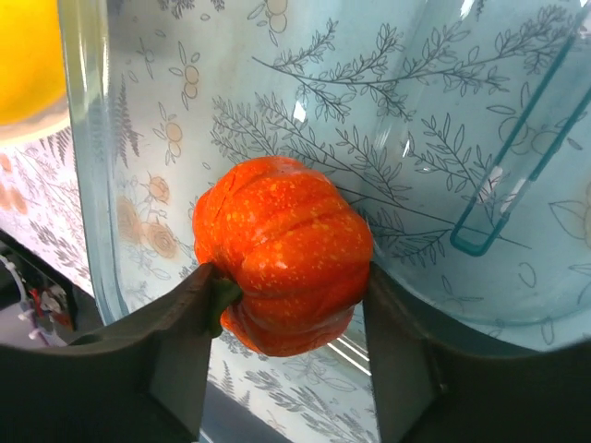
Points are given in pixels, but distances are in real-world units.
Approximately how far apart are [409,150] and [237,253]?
0.254 ft

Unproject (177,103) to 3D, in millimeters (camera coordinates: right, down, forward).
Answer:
(-65, -67, 198)

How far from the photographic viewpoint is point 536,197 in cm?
12.5

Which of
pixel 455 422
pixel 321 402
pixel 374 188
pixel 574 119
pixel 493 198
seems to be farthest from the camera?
pixel 321 402

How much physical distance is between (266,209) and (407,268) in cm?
7.5

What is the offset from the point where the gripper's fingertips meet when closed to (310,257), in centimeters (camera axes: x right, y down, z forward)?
(0.6, -0.9, -3.2)

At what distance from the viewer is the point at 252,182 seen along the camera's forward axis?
0.430 feet

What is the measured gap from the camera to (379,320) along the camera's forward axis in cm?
11.0

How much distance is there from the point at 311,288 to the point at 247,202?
3.7cm

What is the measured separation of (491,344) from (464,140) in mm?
85

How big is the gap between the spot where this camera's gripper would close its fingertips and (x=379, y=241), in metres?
0.044

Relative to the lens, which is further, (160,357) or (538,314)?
(538,314)

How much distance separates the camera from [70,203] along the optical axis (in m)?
0.305

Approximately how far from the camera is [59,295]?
384 millimetres

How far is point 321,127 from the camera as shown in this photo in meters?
0.158

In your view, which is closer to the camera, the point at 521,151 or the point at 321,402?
the point at 521,151

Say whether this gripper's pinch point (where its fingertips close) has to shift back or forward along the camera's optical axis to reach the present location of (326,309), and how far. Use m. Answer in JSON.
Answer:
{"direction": "back", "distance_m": 0.025}

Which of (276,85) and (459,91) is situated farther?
(276,85)

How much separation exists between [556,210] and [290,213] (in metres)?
0.092

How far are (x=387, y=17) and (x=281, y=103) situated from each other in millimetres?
57

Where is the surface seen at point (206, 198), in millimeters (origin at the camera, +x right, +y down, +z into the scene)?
(-36, -11, 146)

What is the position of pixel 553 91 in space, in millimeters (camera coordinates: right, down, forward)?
(81, -42, 112)

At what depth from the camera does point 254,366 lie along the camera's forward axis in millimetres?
252

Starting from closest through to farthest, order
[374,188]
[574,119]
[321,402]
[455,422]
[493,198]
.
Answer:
[455,422] → [574,119] → [493,198] → [374,188] → [321,402]

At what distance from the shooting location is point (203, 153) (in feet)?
0.662

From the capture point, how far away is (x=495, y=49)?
0.116 meters

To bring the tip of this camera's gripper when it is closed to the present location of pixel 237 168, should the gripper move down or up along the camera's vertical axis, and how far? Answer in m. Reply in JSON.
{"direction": "up", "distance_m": 0.041}
